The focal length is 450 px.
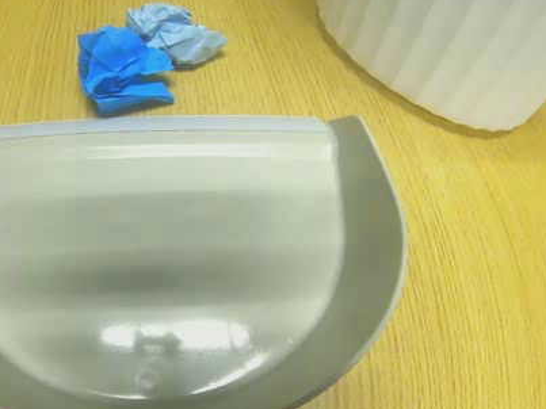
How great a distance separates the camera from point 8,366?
120 millimetres

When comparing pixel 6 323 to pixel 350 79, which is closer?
pixel 6 323

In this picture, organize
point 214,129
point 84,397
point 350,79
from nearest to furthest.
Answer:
point 84,397 → point 214,129 → point 350,79

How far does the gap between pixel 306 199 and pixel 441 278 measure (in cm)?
8.2

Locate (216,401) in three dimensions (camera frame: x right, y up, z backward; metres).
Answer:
(-0.017, -0.076, -0.133)

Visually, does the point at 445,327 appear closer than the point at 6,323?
No

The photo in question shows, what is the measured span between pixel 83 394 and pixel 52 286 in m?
0.047

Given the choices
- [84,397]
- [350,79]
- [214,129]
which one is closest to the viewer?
[84,397]

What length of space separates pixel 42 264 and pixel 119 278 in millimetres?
31

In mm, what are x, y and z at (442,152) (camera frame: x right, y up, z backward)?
(102, 36, -245)

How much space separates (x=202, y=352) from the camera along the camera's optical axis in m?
0.146

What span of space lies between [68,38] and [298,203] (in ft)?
0.590

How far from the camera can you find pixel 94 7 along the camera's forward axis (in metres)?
0.247

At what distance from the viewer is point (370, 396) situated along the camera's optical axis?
0.161 m

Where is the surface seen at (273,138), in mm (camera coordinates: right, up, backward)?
(1, 32, -183)

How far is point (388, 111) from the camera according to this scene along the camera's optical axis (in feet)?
0.824

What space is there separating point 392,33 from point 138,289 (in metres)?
0.200

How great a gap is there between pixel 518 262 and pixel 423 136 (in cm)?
9.8

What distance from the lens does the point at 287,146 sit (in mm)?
185

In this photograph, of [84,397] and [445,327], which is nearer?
[84,397]

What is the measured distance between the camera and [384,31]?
22.5cm

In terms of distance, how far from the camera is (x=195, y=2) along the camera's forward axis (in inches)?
10.68

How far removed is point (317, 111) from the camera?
0.236 meters
